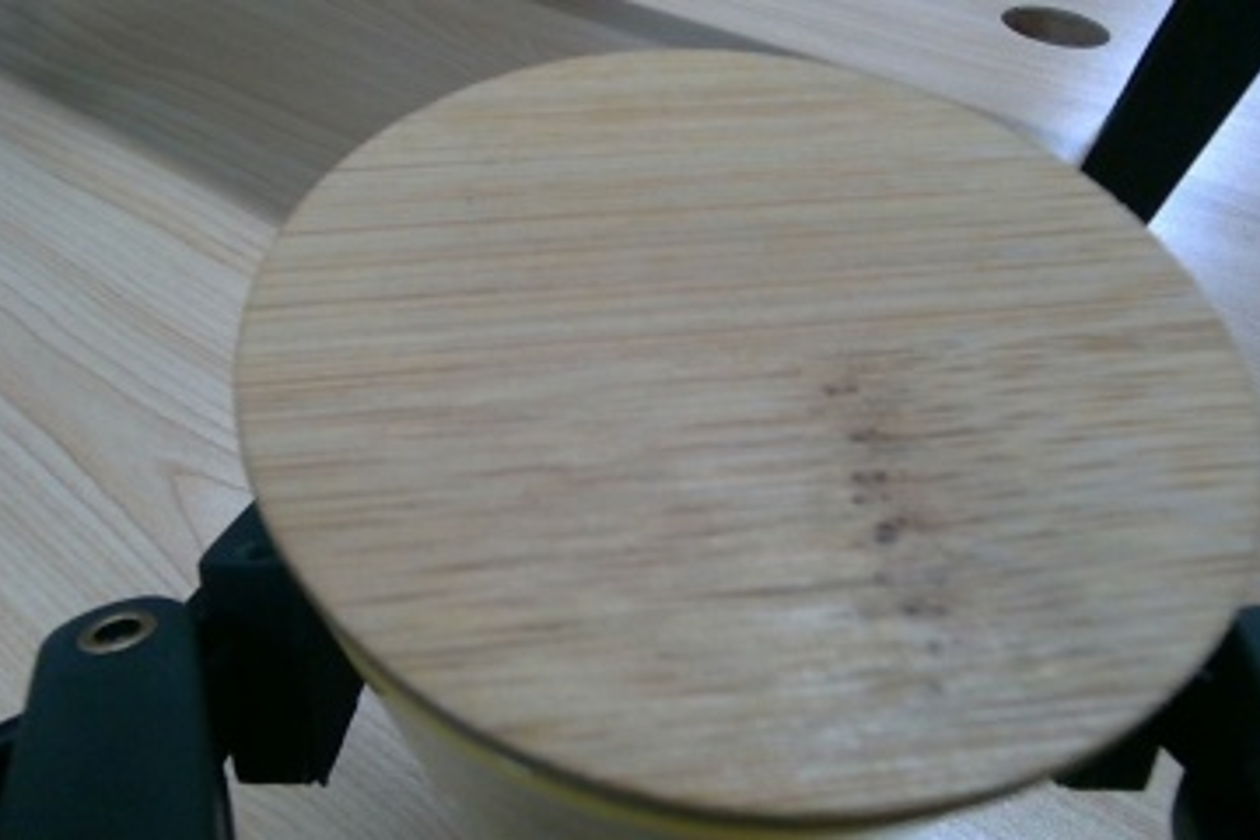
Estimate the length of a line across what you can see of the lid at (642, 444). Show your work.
Real size ≈ 5.9 cm
Endpoints: (243, 444), (1258, 444)
Size in the image = 1258 - 243 = 1015 px
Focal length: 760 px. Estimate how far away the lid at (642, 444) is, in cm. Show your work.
Depth = focal length × real size / size in the image = 760 × 5.9 / 1015 = 4.4 cm
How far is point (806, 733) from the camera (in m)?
0.035
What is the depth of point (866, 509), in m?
0.041
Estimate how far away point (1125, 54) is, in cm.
35.0
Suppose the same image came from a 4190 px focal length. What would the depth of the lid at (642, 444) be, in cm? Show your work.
Depth = focal length × real size / size in the image = 4190 × 5.9 / 1015 = 24.4 cm
